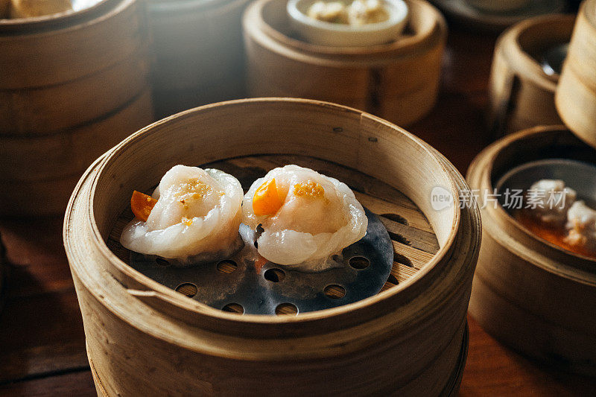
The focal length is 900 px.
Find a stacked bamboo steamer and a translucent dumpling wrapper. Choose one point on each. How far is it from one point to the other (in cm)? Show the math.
Stacked bamboo steamer: at (273, 345), depth ≈ 31.8 cm
Translucent dumpling wrapper: at (190, 217), depth ≈ 38.2 cm
Gap across the image ≈ 5.7 cm
Depth gap = 38.2 - 31.8 = 6.4 cm
Straight-line distance = √(gap across the image² + depth gap²) = √(5.7² + 6.4²) = 8.6 cm
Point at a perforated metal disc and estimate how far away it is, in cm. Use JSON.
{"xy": [280, 280], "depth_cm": 38.4}
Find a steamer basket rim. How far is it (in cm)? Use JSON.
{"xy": [261, 318], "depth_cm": 31.6}
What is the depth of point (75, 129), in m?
0.531
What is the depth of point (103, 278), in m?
0.343
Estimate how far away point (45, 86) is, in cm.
50.3
